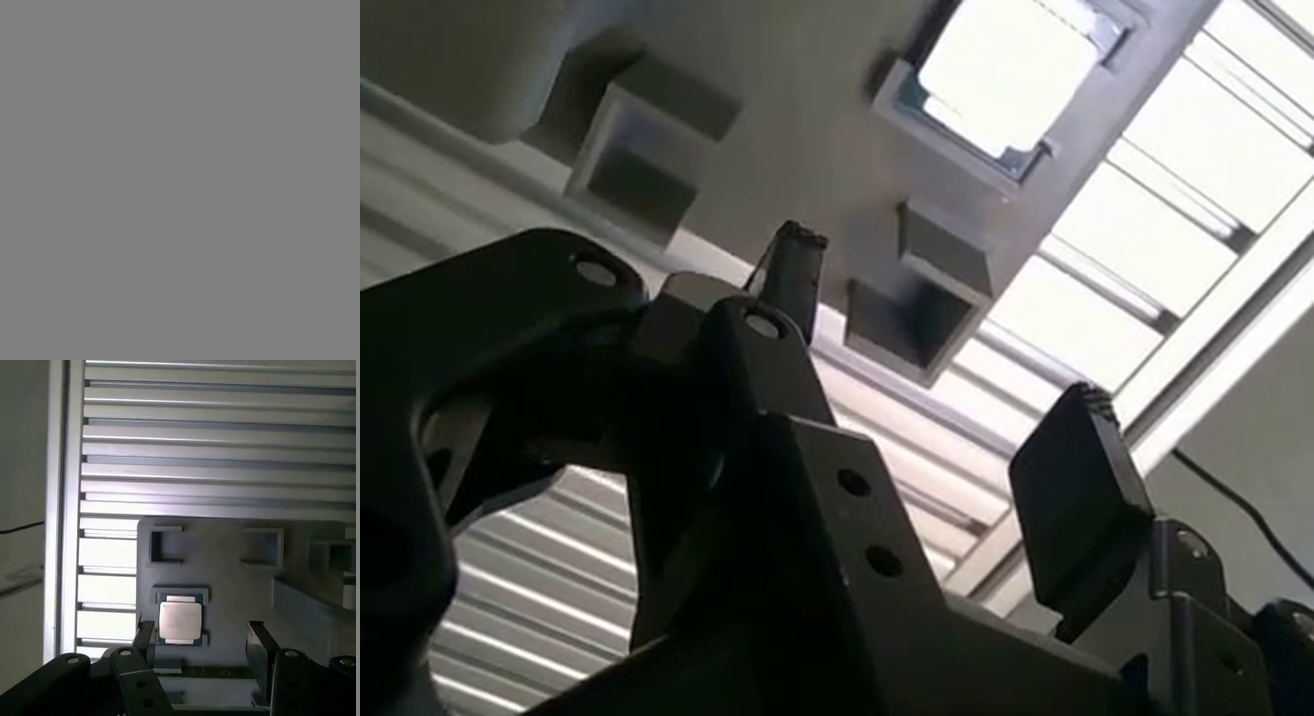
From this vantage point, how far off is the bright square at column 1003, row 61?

The bright square at column 1003, row 61 appears at a camera distance of 254 mm.

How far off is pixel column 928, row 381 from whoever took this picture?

Seen from the camera, pixel column 928, row 381 lies at a depth of 284 mm.

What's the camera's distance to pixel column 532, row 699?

From where the picture was taken, pixel column 532, row 699 is about 441 mm away.

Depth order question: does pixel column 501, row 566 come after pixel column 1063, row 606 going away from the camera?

yes

